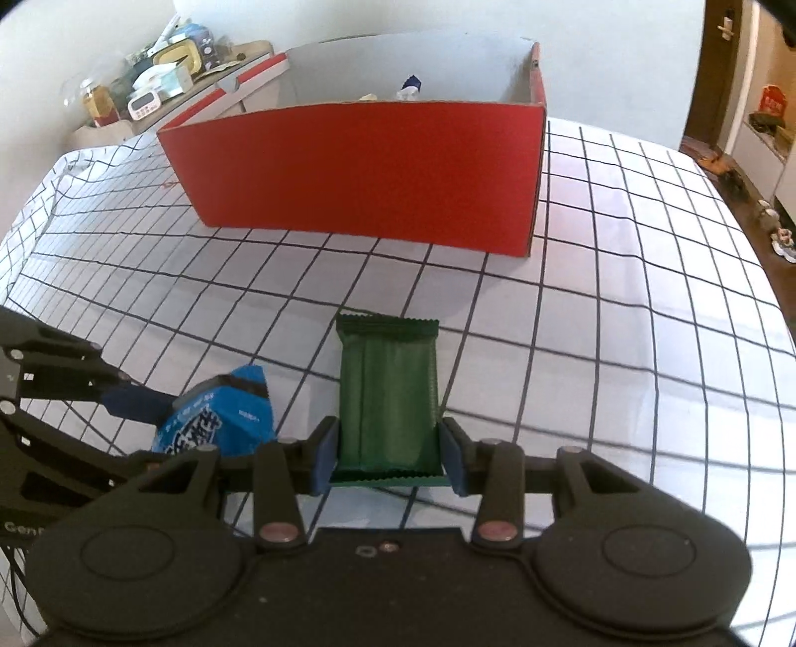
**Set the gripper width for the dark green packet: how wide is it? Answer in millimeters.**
41 millimeters

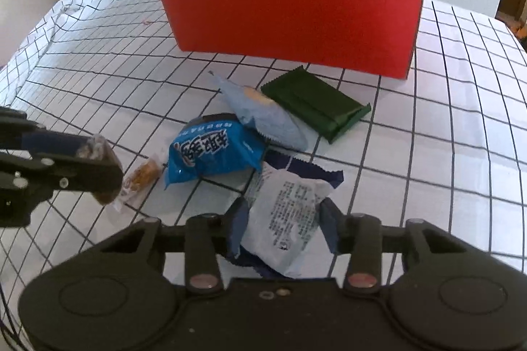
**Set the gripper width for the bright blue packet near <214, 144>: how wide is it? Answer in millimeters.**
43 millimeters

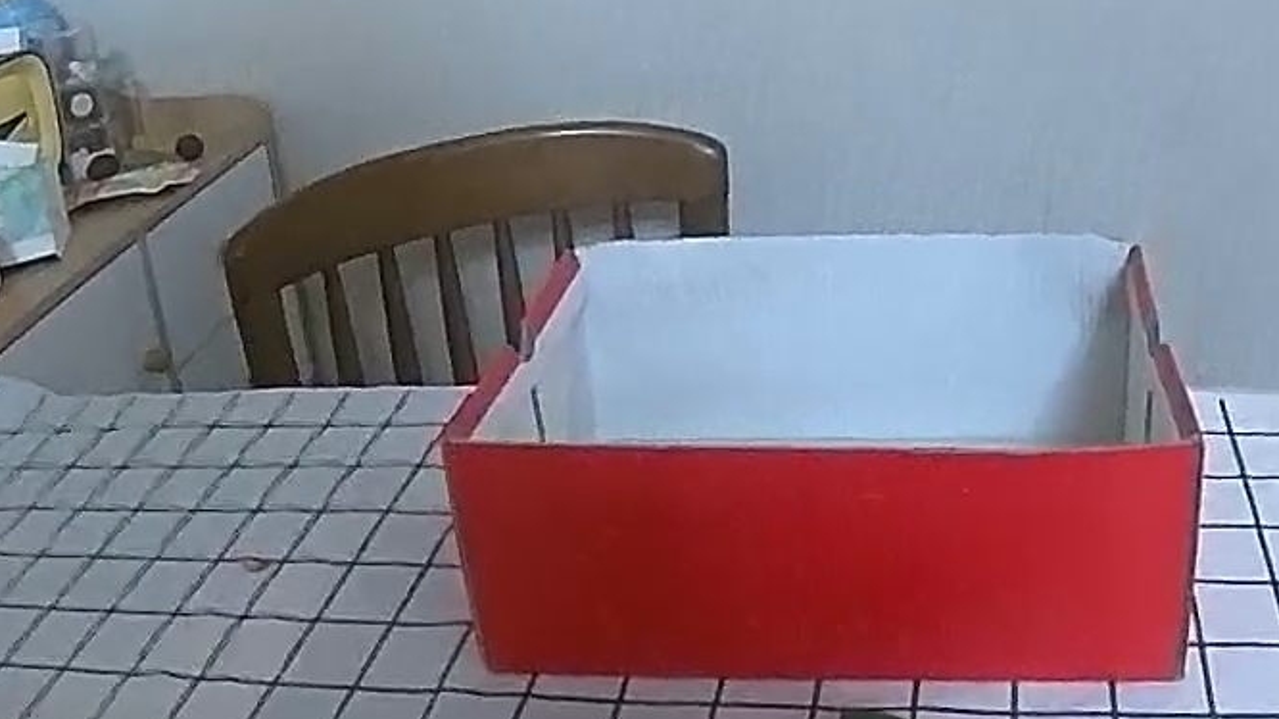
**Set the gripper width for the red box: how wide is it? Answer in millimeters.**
275 millimeters

